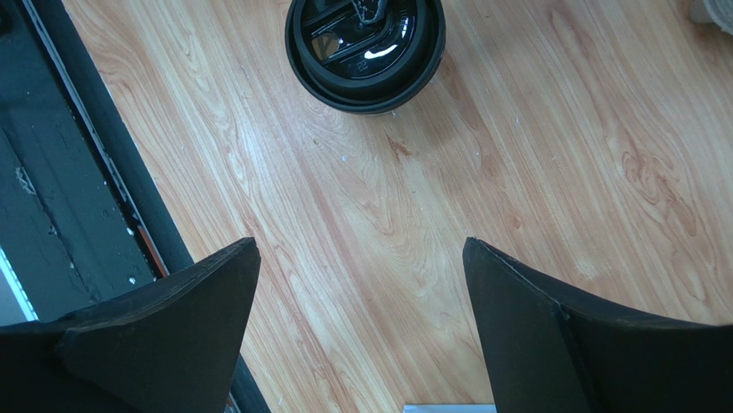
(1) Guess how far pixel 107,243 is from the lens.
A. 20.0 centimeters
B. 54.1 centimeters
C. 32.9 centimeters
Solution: C
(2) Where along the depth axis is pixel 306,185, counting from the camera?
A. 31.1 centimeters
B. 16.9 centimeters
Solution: A
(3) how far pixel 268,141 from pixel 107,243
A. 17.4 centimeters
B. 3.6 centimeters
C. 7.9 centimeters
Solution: A
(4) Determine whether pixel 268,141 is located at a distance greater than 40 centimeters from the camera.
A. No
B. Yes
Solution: A
